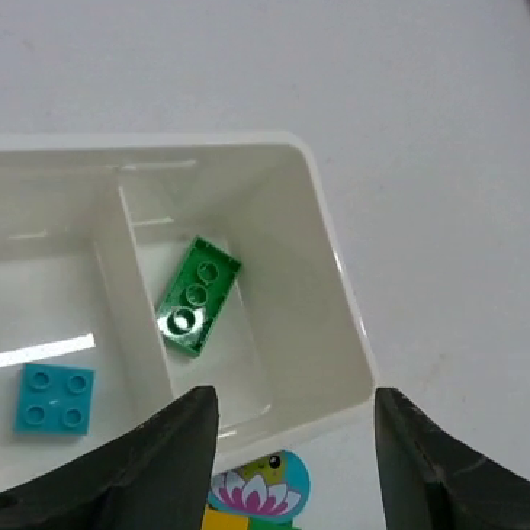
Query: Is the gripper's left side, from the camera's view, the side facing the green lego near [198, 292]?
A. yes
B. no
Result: A
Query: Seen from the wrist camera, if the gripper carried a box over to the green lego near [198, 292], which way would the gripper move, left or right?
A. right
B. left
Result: B
